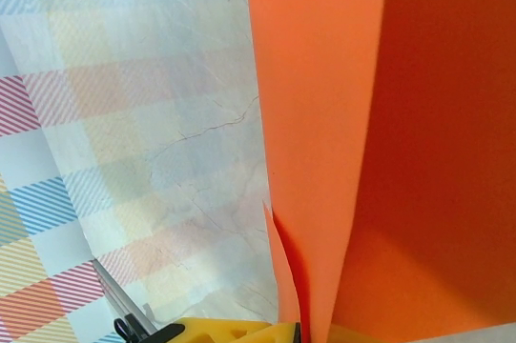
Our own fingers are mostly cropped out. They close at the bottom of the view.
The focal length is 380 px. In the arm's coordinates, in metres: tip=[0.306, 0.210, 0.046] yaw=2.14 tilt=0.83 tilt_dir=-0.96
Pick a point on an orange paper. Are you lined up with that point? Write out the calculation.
Orange paper: pixel (427, 94)
Spot straight below the gripper: (345, 311)
Gap right in the picture: about 0.010 m
Gap up in the picture: about 0.059 m
Picture right, in the arm's axes = (cos(yaw), sin(yaw)) = (cos(2.14), sin(2.14)) = (-0.539, 0.842)
Picture up, in the arm's axes = (-sin(yaw), cos(yaw)) = (-0.842, -0.539)
Move = gap right * picture right + gap up * picture up = 0.010 * (-0.539, 0.842) + 0.059 * (-0.842, -0.539) = (-0.055, -0.023) m
Goal = tip + move = (0.306, 0.210) + (-0.055, -0.023) = (0.251, 0.187) m
Distance to move = sqrt((-0.055)^2 + (-0.023)^2) = 0.060 m
Lined up (within 0.02 m)? 0.060 >= 0.02, so no
